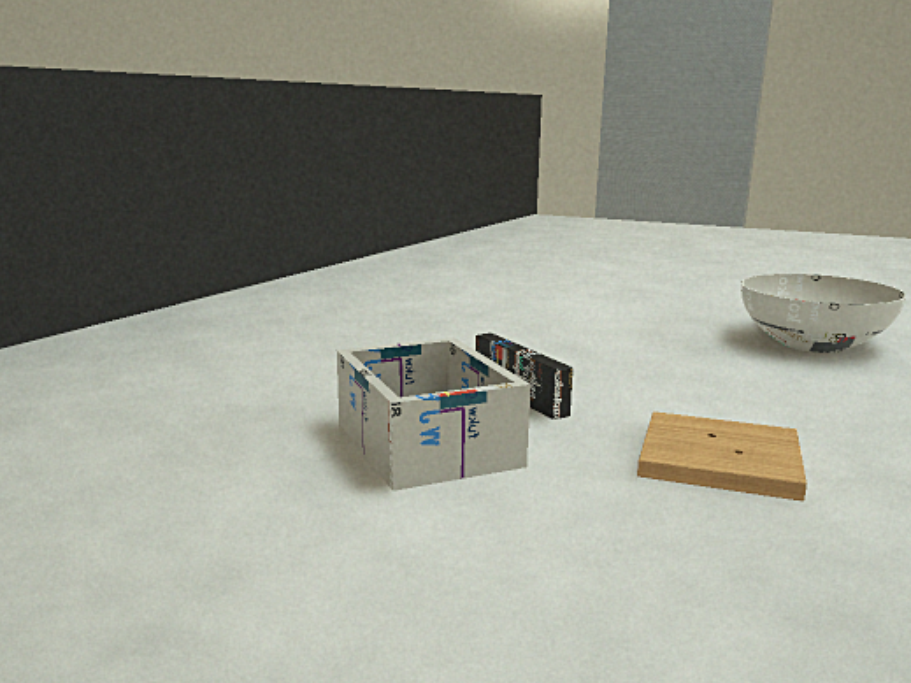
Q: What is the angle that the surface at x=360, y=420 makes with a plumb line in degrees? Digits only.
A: 0
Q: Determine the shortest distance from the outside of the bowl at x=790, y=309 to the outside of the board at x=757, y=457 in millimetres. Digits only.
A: 186
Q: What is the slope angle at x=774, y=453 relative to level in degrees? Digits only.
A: 0
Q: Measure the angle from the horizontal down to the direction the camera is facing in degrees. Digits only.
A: 16
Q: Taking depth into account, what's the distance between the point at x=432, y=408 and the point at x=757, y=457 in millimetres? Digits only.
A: 181
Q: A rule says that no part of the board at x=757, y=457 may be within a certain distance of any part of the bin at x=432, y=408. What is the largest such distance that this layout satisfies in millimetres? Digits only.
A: 60
